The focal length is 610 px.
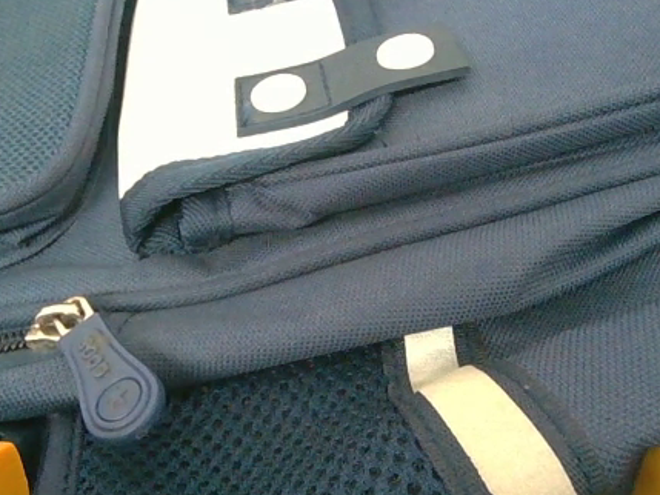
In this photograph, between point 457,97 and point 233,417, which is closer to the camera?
point 233,417

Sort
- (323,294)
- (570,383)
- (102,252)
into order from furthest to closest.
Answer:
(102,252) → (323,294) → (570,383)

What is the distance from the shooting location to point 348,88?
0.152 metres

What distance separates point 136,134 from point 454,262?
0.285ft

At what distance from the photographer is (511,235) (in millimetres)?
121

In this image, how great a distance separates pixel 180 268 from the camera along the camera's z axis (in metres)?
0.135

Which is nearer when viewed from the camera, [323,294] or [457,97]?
[323,294]

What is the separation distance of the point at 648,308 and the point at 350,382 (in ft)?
0.181

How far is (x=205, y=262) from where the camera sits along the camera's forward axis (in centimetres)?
13.6

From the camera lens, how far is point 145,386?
4.07 inches

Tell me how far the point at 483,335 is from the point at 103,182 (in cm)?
10.3

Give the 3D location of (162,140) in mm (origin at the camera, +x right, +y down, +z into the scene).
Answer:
(-41, -26, 150)

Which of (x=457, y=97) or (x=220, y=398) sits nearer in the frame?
(x=220, y=398)

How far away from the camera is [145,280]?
0.132 metres

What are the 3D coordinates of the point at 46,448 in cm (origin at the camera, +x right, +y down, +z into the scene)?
(-5.2, 3.7, 11.0)

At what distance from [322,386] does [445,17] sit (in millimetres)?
117

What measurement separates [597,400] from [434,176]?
0.181ft

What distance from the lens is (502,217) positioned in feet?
0.415

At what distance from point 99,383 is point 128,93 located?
0.090 metres

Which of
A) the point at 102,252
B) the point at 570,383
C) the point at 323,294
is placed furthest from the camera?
the point at 102,252

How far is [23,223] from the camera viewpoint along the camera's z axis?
0.470 ft

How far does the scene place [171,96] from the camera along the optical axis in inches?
6.33

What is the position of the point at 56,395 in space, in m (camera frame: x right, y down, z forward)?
(-0.050, 0.027, 0.110)
